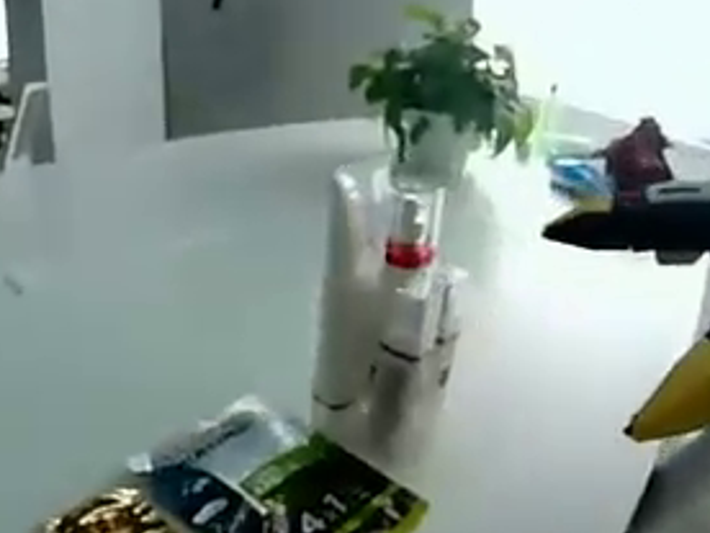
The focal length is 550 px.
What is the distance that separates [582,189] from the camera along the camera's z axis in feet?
3.754

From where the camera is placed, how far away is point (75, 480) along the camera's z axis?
289mm

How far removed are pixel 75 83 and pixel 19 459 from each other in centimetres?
274.3

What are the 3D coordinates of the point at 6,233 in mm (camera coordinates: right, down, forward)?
(-478, -58, 647)

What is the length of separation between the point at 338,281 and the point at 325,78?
287.4 centimetres

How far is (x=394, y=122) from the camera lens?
1108 millimetres

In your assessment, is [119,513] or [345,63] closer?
[119,513]

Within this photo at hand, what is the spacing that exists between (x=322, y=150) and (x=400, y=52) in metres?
0.296

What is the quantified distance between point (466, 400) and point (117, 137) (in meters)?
2.868

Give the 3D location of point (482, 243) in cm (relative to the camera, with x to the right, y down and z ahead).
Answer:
(18.7, -3.6, 77.9)

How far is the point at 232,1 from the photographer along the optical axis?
3132mm

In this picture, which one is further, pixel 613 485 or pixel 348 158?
pixel 348 158

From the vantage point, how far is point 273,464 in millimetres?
327

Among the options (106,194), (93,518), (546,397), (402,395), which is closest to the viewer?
(93,518)

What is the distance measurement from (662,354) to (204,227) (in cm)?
59.8

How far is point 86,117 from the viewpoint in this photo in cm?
260.0

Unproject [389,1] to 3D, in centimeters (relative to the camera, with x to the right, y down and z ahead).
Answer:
(26.0, -137.0, 262.7)

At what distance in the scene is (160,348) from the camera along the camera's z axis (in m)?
0.439

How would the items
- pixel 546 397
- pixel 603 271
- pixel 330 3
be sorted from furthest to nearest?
1. pixel 330 3
2. pixel 603 271
3. pixel 546 397

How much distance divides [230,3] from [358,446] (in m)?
3.391

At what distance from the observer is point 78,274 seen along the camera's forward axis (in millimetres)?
549

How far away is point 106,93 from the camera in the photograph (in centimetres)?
265.7
